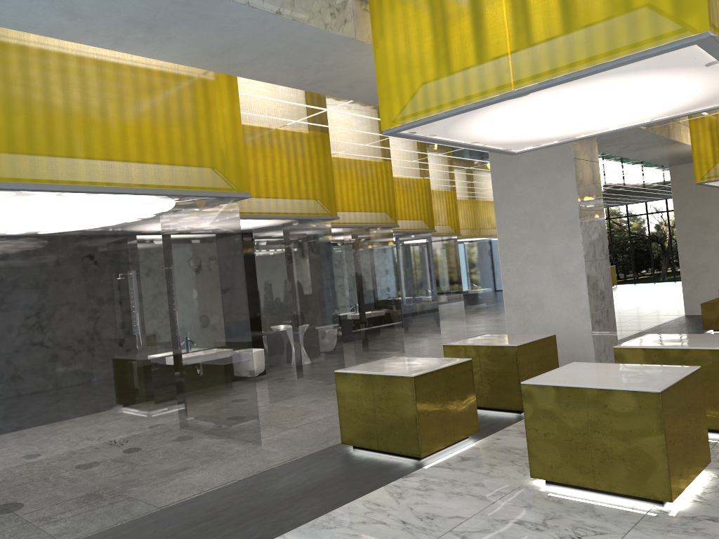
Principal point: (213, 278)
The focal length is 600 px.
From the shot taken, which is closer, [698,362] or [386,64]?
[386,64]

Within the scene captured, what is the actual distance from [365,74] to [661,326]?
16.5 m

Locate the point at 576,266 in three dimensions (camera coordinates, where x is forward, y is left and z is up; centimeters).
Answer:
(1162, -703, 24)

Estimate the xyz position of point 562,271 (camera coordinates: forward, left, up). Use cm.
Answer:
(1183, -687, 15)

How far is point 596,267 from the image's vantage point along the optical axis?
11878 millimetres

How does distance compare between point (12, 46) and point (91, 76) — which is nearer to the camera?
point (12, 46)

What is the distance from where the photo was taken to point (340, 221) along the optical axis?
1668 cm

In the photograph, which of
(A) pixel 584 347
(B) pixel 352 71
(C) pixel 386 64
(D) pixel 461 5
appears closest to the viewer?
(D) pixel 461 5

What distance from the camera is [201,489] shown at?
7.50 meters

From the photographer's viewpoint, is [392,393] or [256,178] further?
[256,178]

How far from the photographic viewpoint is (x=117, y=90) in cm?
798

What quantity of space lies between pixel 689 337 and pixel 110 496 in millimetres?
8557

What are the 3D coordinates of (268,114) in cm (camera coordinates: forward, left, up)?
(1213, -112, 332)

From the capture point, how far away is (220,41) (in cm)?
699

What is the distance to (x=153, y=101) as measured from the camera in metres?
8.34

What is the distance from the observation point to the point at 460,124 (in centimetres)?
703

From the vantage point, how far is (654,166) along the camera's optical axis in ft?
82.5

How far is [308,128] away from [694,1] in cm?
898

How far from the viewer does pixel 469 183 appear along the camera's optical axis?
2510 centimetres

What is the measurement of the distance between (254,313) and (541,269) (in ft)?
23.2

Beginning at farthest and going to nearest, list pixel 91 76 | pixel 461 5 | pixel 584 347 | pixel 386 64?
pixel 584 347 → pixel 91 76 → pixel 386 64 → pixel 461 5

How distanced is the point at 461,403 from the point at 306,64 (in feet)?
16.8

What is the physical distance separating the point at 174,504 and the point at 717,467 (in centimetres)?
613
